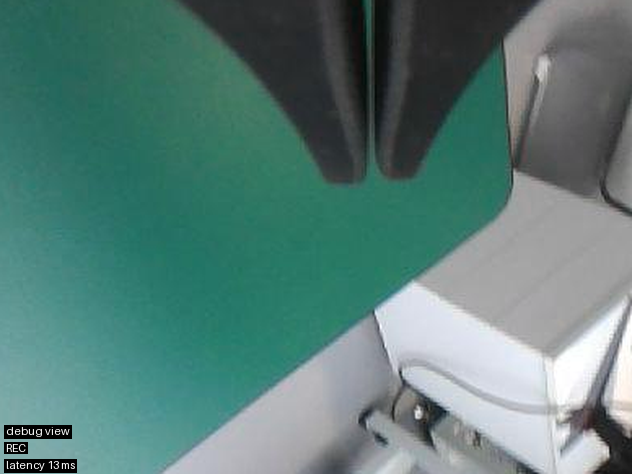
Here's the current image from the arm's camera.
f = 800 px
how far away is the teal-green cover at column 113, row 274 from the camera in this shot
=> 0.5 m
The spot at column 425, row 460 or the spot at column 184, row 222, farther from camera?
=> the spot at column 425, row 460
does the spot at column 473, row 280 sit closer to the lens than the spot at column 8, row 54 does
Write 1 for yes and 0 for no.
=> 0
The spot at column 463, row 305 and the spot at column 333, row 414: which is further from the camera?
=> the spot at column 333, row 414
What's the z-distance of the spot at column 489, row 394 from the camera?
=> 1.6 m
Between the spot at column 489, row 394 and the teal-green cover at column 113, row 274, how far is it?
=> 1.3 m
